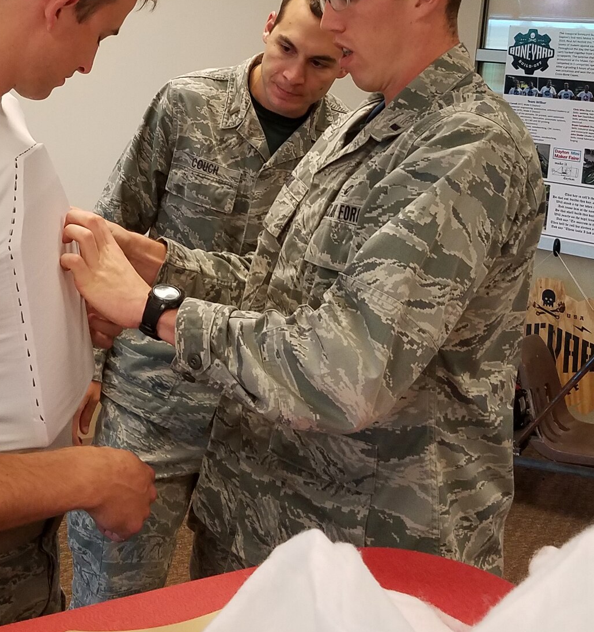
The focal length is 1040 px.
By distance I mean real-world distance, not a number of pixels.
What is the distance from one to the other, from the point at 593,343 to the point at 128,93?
233 cm

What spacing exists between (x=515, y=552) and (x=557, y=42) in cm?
228

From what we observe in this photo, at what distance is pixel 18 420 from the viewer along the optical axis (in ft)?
4.28

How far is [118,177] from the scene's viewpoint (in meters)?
2.69

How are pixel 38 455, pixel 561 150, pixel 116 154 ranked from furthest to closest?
pixel 561 150, pixel 116 154, pixel 38 455

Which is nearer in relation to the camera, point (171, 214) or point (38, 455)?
point (38, 455)

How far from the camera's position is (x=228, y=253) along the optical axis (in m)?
2.41

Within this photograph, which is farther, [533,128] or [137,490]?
[533,128]

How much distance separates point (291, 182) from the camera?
1.87 metres

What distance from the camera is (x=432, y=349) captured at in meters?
1.45

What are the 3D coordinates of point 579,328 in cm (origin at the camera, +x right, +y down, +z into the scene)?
(126, 5, 477)

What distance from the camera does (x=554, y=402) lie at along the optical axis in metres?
4.06

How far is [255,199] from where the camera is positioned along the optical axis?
259 cm

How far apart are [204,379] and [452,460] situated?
1.33ft

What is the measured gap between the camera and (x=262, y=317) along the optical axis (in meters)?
1.50

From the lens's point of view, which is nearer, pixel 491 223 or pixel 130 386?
pixel 491 223

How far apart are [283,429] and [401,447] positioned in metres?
0.20

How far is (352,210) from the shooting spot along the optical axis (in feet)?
5.24

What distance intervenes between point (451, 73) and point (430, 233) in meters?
0.35

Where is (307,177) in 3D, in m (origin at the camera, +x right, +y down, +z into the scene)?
(0.02, -0.24, 1.81)

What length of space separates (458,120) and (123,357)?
4.14 ft

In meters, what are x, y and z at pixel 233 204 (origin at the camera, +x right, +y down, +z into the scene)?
(-0.16, -0.28, 2.58)

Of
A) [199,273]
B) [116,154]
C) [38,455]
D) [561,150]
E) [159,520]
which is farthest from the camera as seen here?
[561,150]
